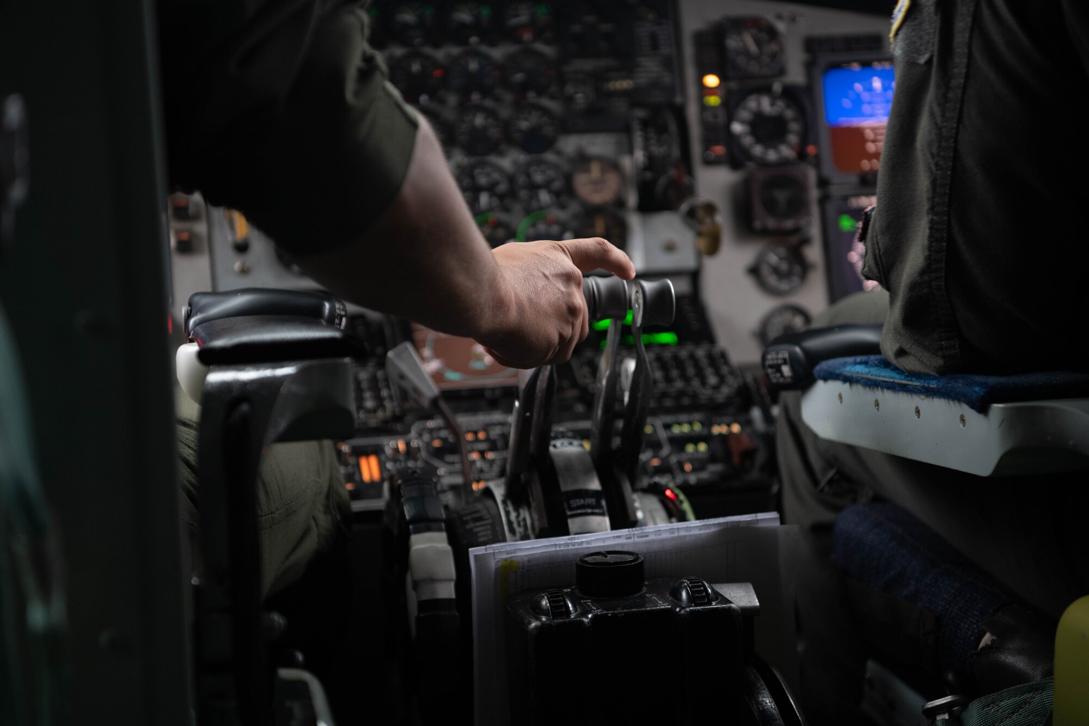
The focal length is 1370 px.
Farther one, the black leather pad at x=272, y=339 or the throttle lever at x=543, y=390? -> The throttle lever
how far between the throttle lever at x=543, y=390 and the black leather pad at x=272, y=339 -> Approximately 0.44 m
